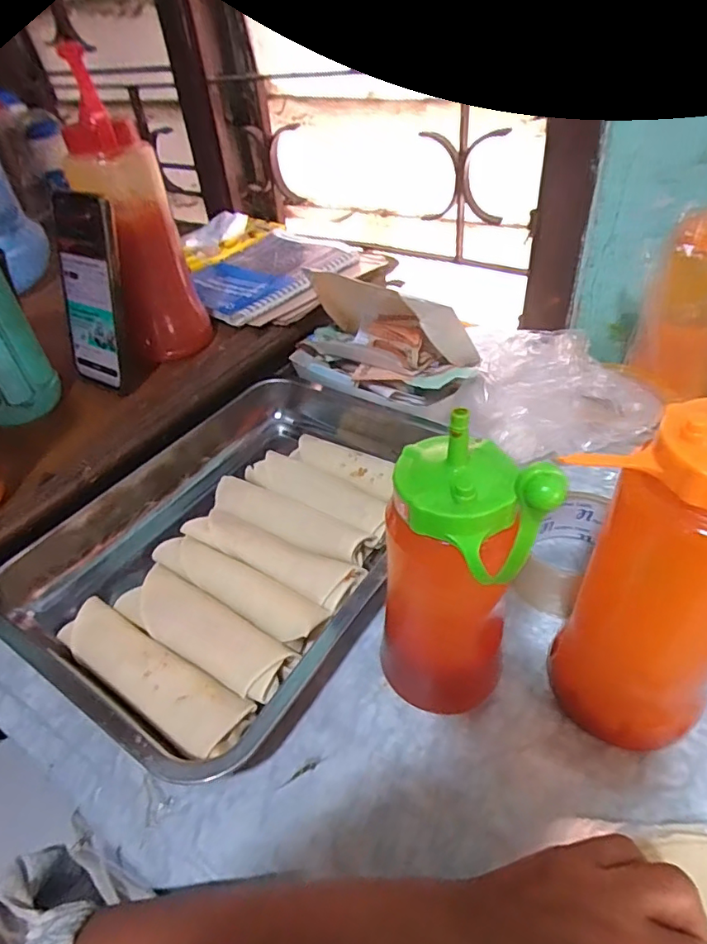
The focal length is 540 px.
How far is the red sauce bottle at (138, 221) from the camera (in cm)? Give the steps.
Edge pixels: (59, 44), (191, 356)
Physical size across the line of sight ≈ 29.2 cm
Apparent size = √((191 − 59)² + (356 − 44)²) = 339 px
Depth = focal length × physical size / apparent size = 540 × 29.2 / 339 = 46.5 cm
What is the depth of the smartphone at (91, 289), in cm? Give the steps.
Edge pixels: (82, 194), (98, 384)
Physical size across the line of sight ≈ 16.6 cm
Apparent size = √((98 − 82)² + (384 − 194)²) = 191 px
Depth = focal length × physical size / apparent size = 540 × 16.6 / 191 = 46.9 cm
